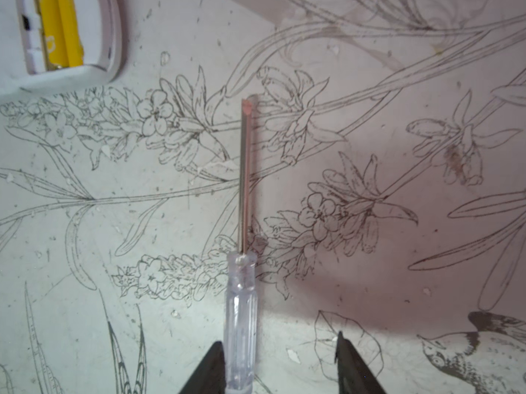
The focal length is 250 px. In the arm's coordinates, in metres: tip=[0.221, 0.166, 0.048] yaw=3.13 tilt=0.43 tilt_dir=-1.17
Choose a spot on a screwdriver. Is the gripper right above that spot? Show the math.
Screwdriver: at (240, 296)
Going straight down, the gripper lands at: (291, 306)
Offset right in the picture ≈ -0.025 m
Offset up in the picture ≈ 0.007 m
Picture right, in the arm's axes = (cos(yaw), sin(yaw)) = (cos(3.13), sin(3.13)) = (-1.000, 0.012)
Picture up, in the arm's axes = (-sin(yaw), cos(yaw)) = (-0.012, -1.000)
Move = offset right × picture right + offset up × picture up = -0.025 × (-1.000, 0.012) + 0.007 × (-0.012, -1.000) = (0.025, -0.007) m
Goal = tip + move = (0.221, 0.166) + (0.025, -0.007) = (0.246, 0.159) m
Distance to move = √(0.025² + (-0.007)²) = 0.026 m
Lined up (within 0.02 m)? 0.026 ≥ 0.02, so no
